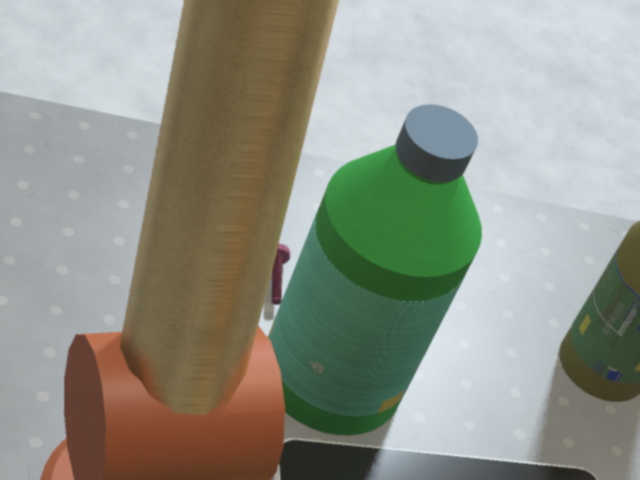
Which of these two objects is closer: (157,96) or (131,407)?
(131,407)

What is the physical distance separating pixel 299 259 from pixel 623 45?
171.6 cm

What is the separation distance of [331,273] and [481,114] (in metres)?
1.50

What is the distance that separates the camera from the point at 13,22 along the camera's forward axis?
6.629 feet

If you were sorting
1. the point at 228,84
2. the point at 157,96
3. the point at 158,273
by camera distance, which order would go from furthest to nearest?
the point at 157,96, the point at 158,273, the point at 228,84

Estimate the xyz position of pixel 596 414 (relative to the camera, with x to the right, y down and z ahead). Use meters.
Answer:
(0.131, 0.083, 0.781)

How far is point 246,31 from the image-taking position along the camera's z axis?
1.582 feet

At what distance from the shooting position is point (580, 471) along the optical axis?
29.29 inches

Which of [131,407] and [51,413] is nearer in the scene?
[131,407]

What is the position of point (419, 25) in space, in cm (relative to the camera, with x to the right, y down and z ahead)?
(13.5, -29.2, 223.7)

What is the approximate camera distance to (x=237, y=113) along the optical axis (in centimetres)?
49.8

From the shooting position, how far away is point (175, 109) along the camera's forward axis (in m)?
0.51

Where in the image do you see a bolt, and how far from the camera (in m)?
[278,272], 0.775 m

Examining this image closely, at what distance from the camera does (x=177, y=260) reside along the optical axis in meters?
0.53

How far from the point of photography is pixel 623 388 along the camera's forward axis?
782 mm

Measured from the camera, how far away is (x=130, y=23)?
6.819ft

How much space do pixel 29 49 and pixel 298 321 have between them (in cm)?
136.7

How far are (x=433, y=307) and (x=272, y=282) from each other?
12.0 centimetres
